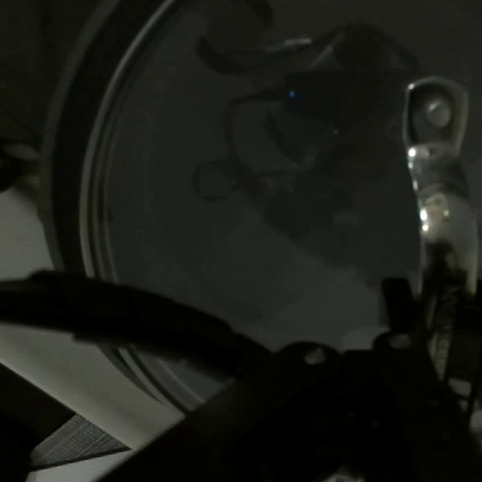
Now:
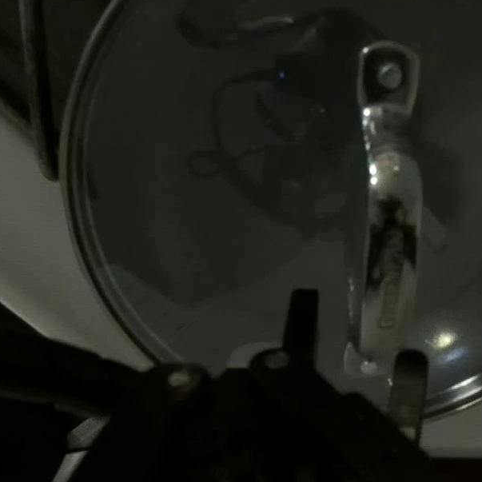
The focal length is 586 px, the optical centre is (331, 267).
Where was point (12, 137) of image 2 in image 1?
out of view
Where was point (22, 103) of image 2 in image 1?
out of view
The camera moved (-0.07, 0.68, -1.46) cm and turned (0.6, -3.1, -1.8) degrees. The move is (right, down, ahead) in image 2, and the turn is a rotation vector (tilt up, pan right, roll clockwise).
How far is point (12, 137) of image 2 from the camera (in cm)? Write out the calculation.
In image 1: out of view, so can't triangulate
Depth by eye ~ 26.9 cm
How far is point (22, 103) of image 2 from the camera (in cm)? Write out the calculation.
In image 1: out of view, so can't triangulate
Depth by eye ~ 26.8 cm
